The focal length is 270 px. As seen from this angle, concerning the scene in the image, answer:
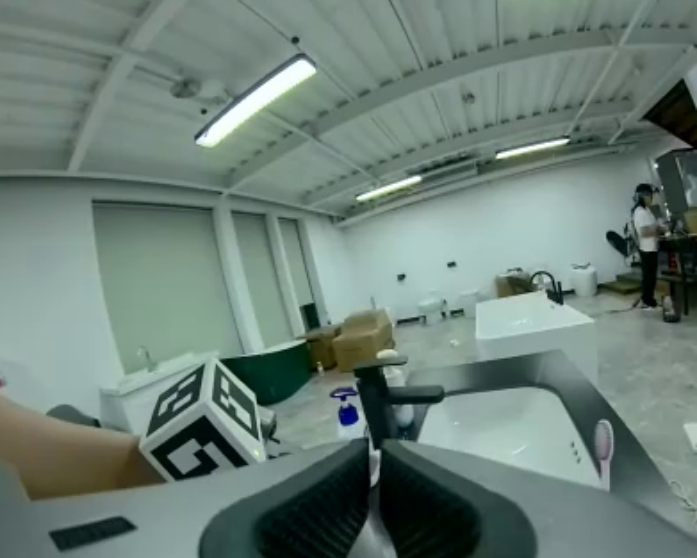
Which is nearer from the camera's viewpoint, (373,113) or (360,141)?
(373,113)

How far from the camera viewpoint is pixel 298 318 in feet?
14.459

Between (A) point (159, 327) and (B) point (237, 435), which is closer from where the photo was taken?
(B) point (237, 435)

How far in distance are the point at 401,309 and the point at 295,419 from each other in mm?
3515

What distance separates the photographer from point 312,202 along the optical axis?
16.228 feet

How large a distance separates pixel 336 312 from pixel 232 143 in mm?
3385

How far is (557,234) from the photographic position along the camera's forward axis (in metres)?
4.085

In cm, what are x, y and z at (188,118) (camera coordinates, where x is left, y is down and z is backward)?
(152.3, -153.0, -223.0)

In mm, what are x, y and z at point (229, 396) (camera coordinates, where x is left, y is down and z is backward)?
(92, 87, -186)

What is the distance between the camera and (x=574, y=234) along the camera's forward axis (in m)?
3.912

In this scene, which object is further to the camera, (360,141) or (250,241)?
(250,241)

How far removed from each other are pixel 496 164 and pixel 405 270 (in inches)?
106.19

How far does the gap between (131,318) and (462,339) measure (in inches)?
163.27

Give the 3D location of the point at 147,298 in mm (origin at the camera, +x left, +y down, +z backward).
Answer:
(2228, 167, -2651)

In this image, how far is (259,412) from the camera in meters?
0.220

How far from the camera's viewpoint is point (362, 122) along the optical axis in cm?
306.1

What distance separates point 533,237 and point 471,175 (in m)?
1.640

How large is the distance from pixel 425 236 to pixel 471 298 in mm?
1513

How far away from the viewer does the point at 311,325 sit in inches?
187.90

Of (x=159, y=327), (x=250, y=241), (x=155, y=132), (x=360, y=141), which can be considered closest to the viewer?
(x=155, y=132)

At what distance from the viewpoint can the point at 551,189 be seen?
4079mm

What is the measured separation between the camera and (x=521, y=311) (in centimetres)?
200.1

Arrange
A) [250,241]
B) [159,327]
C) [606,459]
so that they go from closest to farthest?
[606,459]
[159,327]
[250,241]
